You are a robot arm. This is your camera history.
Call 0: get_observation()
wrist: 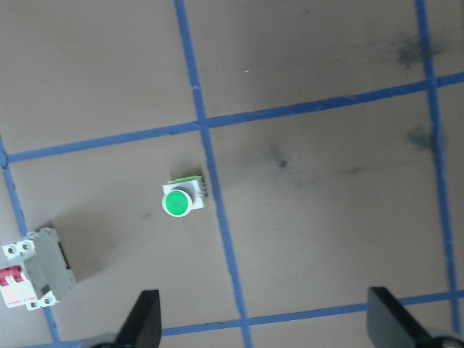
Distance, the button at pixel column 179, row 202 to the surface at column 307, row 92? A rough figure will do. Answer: 0.18 m.
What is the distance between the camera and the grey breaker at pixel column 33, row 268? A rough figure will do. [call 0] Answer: 0.35 m.
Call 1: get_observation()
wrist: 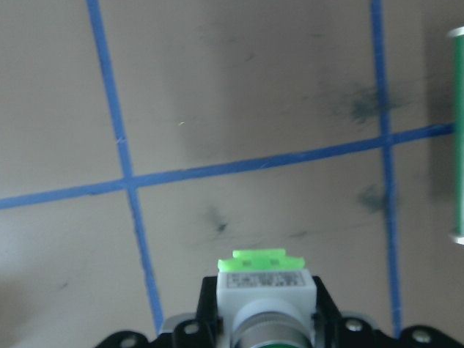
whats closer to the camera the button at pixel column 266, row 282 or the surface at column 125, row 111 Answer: The button at pixel column 266, row 282.
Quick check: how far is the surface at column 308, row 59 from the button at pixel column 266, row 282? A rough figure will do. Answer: 0.23 m.
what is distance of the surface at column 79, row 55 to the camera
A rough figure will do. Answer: 0.30 m.
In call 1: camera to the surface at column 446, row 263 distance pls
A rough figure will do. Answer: 0.34 m.
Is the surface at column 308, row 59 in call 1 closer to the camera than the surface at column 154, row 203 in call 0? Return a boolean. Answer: True
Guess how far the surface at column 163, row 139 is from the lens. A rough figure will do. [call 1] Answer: 0.31 m.
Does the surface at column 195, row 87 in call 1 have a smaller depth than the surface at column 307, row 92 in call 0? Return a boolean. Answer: True
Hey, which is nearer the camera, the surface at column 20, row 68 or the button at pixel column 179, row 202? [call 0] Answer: The button at pixel column 179, row 202.
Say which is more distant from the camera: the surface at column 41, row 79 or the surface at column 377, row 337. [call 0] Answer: The surface at column 41, row 79.
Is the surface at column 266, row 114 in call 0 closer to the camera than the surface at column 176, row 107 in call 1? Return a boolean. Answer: False
